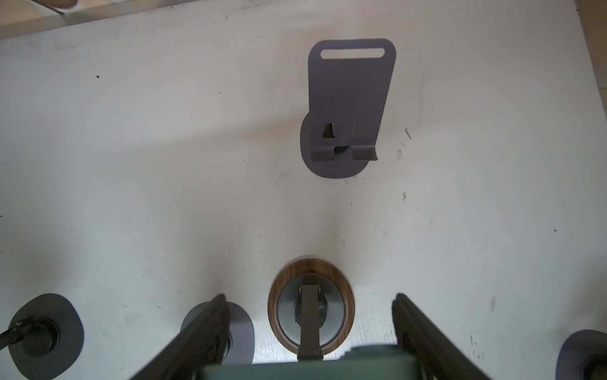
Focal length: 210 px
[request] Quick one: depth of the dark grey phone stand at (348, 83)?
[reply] Maybe 148 millimeters.
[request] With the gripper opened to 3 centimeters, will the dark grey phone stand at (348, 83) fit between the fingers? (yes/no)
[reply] No.
